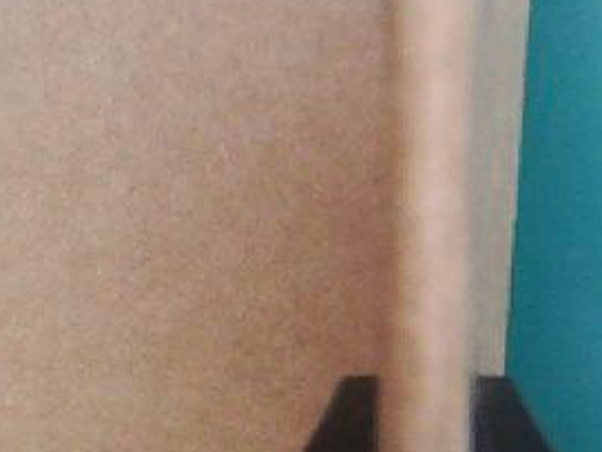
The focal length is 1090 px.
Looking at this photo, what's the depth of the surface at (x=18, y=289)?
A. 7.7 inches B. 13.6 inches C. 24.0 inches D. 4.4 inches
A.
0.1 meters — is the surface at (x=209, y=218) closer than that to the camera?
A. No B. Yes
A.
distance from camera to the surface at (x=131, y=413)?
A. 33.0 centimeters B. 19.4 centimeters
B.
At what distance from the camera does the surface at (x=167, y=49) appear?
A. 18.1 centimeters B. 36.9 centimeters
A.
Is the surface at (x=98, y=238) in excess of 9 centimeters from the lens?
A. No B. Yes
B.
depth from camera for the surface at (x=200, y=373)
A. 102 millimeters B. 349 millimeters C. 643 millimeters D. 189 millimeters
D.
